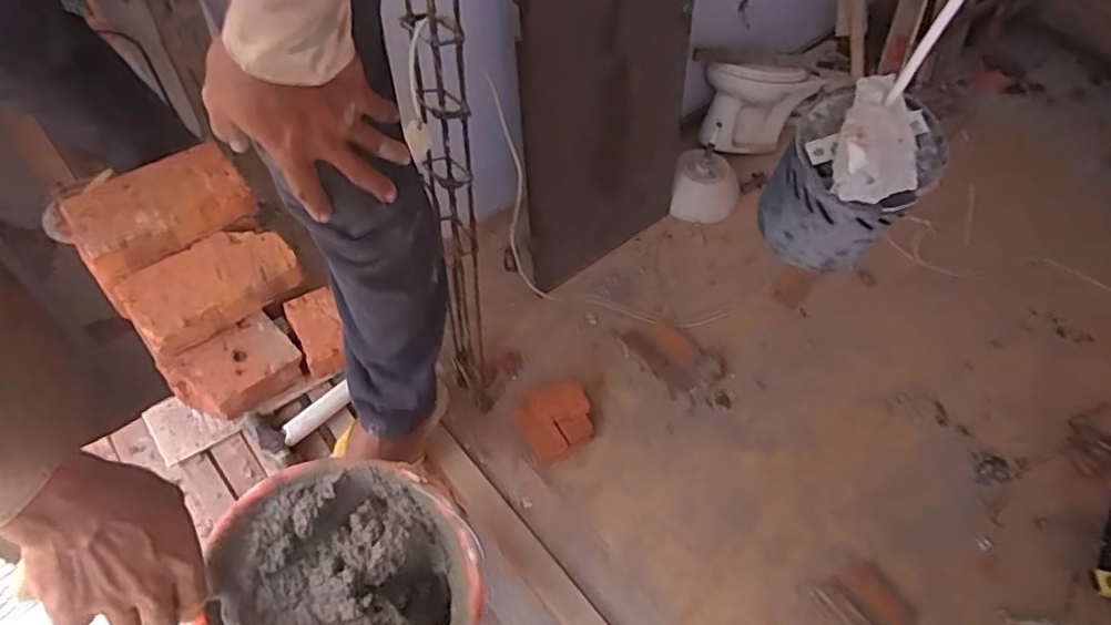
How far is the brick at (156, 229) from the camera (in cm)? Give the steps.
Edges: (86, 265), (235, 167)
Physical size: about 22.8 cm
Apparent size = sqrt((235 - 86)^2 + (265 - 167)^2) = 178 px
Focal length: about 660 px
Depth = focal length * physical size / apparent size = 660 * 22.8 / 178 = 84.5 cm
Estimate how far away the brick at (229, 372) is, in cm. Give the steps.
Edges: (178, 398), (293, 343)
Physical size: about 16.1 cm
Apparent size = sqrt((293 - 178)^2 + (398 - 343)^2) = 127 px
Depth = focal length * physical size / apparent size = 660 * 16.1 / 127 = 83.7 cm
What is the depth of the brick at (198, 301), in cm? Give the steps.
Edges: (133, 324), (289, 246)
Physical size: about 22.3 cm
Apparent size = sqrt((289 - 133)^2 + (324 - 246)^2) = 174 px
Depth = focal length * physical size / apparent size = 660 * 22.3 / 174 = 84.6 cm
